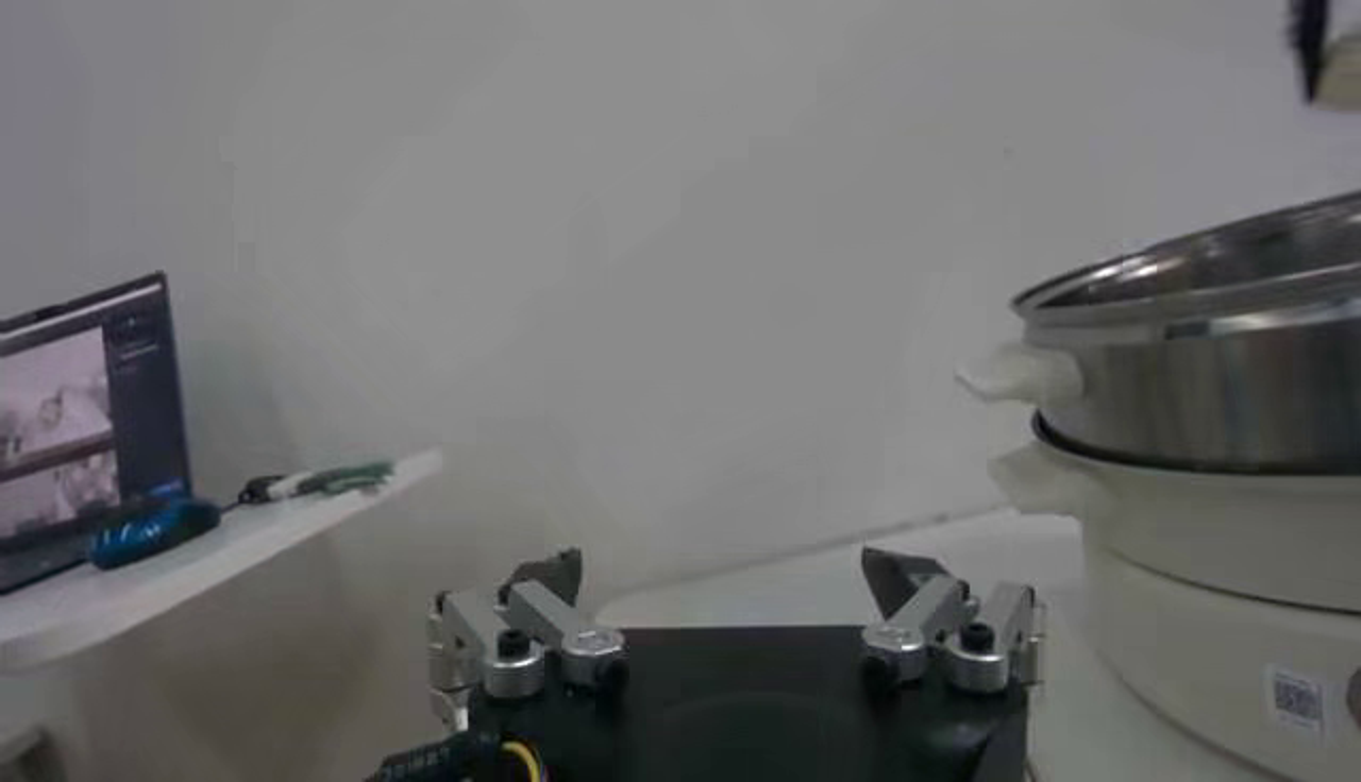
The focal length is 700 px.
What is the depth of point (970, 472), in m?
0.69
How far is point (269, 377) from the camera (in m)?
0.80
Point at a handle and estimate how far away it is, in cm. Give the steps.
Location: (1028, 372)
Edges: (958, 369), (1081, 378)
Apparent size = sqrt((1081 - 958)^2 + (378 - 369)^2) = 123 px
Actual size: about 6.1 cm
Depth = focal length * actual size / apparent size = 700 * 6.1 / 123 = 34.7 cm
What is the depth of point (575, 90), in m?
0.69
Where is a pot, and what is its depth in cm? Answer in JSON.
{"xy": [1255, 536], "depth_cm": 26.8}
